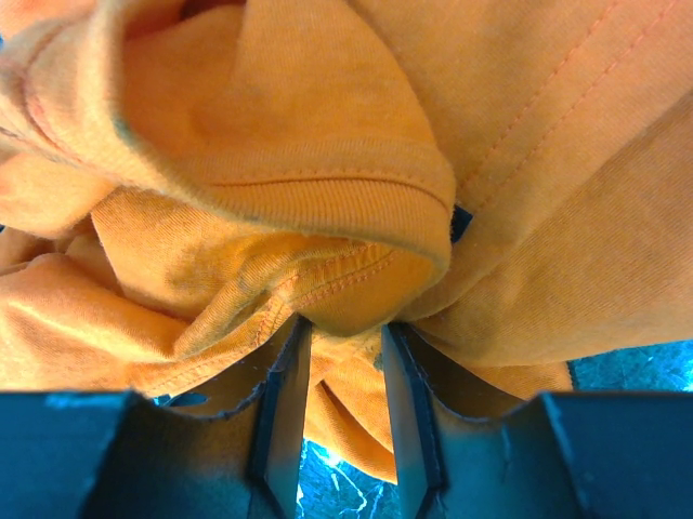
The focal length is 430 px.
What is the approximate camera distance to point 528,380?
13.1cm

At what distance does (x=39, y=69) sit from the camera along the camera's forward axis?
0.08 meters

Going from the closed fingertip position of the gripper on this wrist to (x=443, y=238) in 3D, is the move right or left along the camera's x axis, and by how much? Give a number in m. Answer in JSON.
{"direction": "right", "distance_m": 0.023}

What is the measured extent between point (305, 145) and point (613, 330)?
9.0cm

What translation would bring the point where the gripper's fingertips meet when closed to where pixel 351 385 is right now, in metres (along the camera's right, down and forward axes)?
(0.002, 0.024, 0.003)

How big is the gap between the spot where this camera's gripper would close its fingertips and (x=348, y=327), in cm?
3.4

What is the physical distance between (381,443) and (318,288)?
3.26 inches

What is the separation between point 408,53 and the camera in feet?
0.33

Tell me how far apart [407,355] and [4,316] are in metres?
0.12

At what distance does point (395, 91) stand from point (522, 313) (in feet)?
0.22

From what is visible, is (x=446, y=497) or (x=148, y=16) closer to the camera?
(x=446, y=497)

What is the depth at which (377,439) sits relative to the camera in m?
0.16

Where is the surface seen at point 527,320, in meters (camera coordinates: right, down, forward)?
(0.048, 0.015, 0.114)

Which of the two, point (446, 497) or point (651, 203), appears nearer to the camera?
point (446, 497)

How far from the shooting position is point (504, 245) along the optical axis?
0.11m

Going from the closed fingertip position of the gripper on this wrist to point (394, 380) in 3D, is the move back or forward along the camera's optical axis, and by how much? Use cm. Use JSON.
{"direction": "back", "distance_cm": 3.7}

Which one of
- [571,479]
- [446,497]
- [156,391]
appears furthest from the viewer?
[156,391]

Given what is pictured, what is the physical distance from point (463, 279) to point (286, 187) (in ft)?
0.18

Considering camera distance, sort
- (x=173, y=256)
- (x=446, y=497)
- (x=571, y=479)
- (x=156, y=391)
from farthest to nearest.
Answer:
(x=156, y=391) → (x=173, y=256) → (x=446, y=497) → (x=571, y=479)

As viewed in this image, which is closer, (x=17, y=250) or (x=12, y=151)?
(x=12, y=151)

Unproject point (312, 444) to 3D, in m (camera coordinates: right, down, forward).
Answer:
(-0.018, 0.087, 0.202)

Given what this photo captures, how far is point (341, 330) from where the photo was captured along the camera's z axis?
0.12 meters

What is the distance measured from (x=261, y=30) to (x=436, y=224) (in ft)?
0.19

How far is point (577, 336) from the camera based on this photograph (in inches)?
4.41

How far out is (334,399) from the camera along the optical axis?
0.16 metres

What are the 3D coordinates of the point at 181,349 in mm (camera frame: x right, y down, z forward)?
(-49, 25, 121)

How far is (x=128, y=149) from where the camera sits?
0.260 feet
